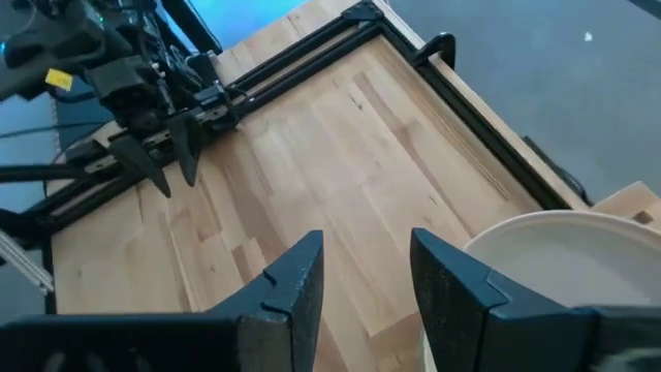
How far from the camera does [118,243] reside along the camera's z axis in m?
0.58

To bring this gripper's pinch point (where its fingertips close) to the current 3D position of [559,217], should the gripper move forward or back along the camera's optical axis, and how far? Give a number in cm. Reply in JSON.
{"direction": "forward", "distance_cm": 12.6}

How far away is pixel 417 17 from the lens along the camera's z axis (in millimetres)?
1719

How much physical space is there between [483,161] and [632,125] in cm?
119.6

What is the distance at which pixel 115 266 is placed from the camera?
22.02 inches

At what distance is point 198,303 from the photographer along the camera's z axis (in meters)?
0.50

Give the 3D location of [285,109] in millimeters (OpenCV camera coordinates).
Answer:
(-92, -140, 602)

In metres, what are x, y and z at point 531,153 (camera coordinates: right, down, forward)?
(0.265, -0.046, 0.454)

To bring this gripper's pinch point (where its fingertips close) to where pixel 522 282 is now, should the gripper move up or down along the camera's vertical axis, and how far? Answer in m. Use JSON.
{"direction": "down", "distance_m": 0.051}

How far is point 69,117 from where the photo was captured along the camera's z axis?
0.73 m

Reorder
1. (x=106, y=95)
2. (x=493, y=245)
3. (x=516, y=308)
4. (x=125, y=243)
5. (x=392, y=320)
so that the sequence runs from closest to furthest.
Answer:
(x=516, y=308), (x=493, y=245), (x=106, y=95), (x=392, y=320), (x=125, y=243)

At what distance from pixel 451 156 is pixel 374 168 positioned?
0.375 feet

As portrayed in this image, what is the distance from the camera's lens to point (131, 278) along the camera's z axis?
542mm

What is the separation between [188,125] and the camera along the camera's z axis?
0.38 m

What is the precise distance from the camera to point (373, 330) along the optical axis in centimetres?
42.6

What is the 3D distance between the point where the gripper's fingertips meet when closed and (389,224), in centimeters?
37.1

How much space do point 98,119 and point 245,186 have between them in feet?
1.35

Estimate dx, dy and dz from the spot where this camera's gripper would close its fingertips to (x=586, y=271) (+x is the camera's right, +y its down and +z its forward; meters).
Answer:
(0.164, 0.041, 0.123)

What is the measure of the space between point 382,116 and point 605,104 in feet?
4.10

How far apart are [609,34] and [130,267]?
1894 millimetres

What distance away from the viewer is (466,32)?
5.246ft

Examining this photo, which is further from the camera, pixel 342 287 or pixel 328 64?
pixel 328 64

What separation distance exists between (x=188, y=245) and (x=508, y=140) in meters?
0.51

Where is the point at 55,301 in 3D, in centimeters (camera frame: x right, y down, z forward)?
(-47.9, 19.4, 56.3)

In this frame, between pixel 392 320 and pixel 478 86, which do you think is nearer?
pixel 392 320

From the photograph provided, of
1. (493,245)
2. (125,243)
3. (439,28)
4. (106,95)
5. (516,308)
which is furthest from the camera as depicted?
(439,28)

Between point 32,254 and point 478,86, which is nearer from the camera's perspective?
point 32,254
